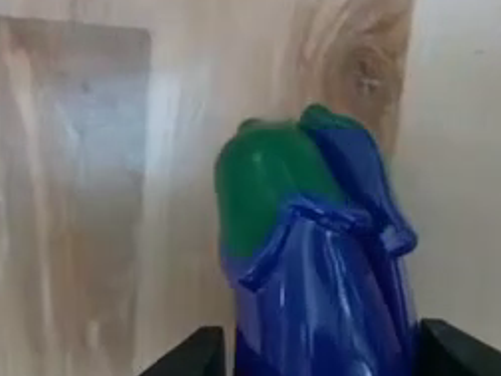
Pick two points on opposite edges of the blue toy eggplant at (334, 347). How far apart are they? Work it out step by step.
True span: about 2.7 cm
Edge pixels: (235, 349), (416, 346)
Apparent span = sqrt((416 - 235)^2 + (349 - 346)^2) = 181 px
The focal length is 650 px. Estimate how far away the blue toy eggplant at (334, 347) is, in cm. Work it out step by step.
Distance from the camera = focal length * true span / apparent span = 650 * 2.7 / 181 = 9.7 cm
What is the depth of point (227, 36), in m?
0.11
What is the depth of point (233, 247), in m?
0.10
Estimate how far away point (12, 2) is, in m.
0.11
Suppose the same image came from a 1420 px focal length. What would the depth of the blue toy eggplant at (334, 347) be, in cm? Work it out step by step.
Distance from the camera = focal length * true span / apparent span = 1420 * 2.7 / 181 = 21.2 cm
